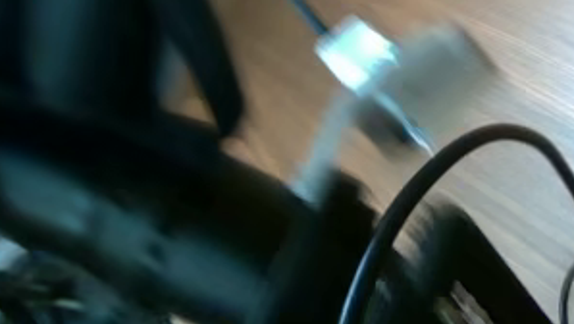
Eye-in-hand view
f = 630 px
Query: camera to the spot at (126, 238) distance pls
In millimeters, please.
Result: 192mm
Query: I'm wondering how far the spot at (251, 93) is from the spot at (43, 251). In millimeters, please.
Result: 565mm
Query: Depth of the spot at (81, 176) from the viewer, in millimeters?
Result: 192mm
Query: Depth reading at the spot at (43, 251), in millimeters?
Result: 205mm
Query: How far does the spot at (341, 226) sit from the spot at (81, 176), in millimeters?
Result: 80mm
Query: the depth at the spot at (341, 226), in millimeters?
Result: 176mm
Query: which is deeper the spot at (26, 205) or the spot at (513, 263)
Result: the spot at (513, 263)
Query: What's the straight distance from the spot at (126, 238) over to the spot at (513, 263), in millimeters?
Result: 311mm
